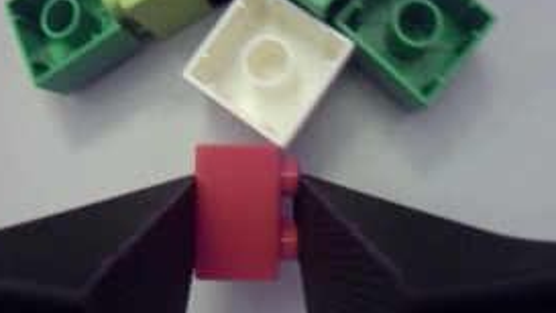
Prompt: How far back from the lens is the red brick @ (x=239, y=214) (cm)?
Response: It's about 10.8 centimeters away.

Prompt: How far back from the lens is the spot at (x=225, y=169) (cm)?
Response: It's about 10.7 centimeters away.

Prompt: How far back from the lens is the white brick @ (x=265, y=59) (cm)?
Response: It's about 11.4 centimeters away.

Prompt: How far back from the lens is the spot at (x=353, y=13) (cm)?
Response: It's about 11.2 centimeters away.

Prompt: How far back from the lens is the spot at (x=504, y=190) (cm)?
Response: It's about 12.8 centimeters away.

